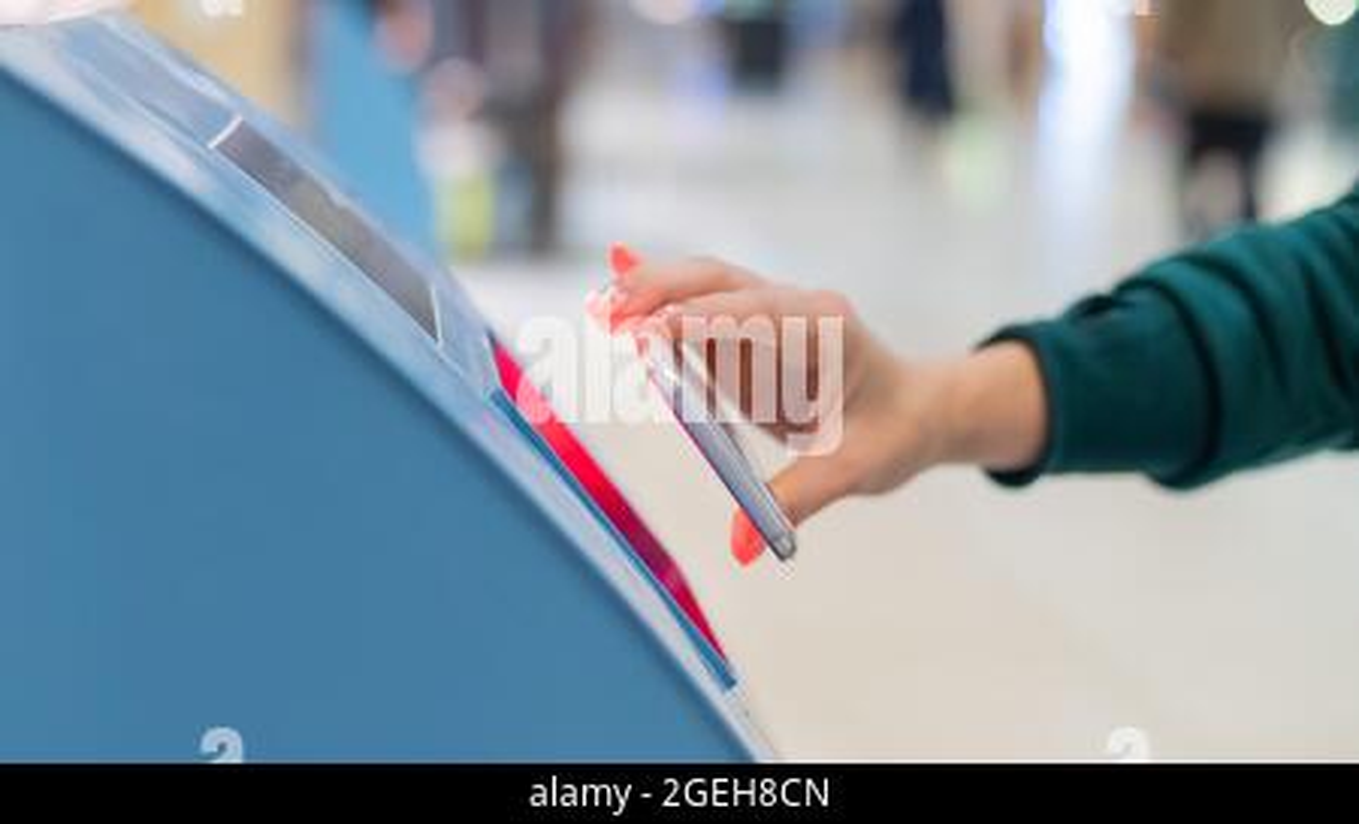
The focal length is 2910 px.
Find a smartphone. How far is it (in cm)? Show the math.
Position in the image: (720, 445)
Endpoints: (653, 348), (792, 556)
Apparent span = sqrt((792 - 653)^2 + (556 - 348)^2) = 250 px
True span ≈ 12.0 cm
Depth = focal length * true span / apparent span = 2910 * 12.0 / 250 = 139.7 cm
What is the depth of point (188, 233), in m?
1.234
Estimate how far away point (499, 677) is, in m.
1.289
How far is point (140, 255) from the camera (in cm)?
123.5
